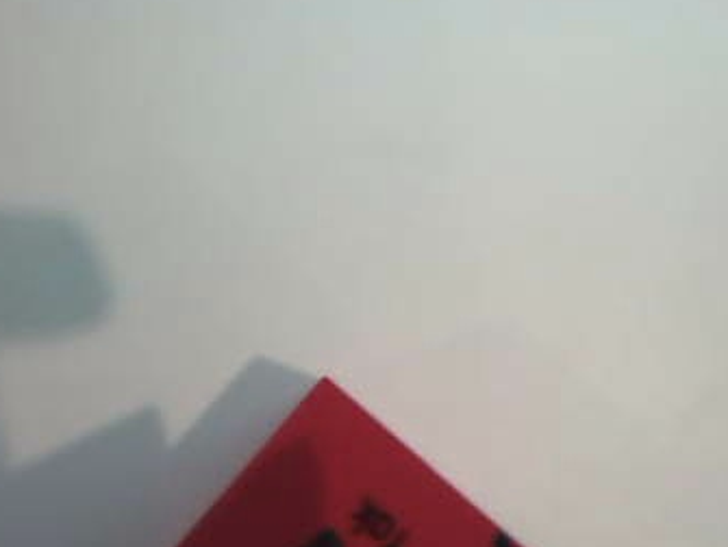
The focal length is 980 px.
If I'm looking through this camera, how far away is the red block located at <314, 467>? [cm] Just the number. 17.2
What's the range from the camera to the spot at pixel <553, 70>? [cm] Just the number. 23.8
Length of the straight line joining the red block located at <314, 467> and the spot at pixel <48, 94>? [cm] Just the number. 11.3
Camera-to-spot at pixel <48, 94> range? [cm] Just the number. 23.2
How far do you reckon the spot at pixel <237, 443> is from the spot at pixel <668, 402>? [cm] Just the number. 9.7
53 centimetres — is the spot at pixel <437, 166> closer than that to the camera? Yes
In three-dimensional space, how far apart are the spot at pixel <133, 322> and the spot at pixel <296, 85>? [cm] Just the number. 6.4
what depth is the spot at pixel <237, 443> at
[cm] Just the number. 22.3
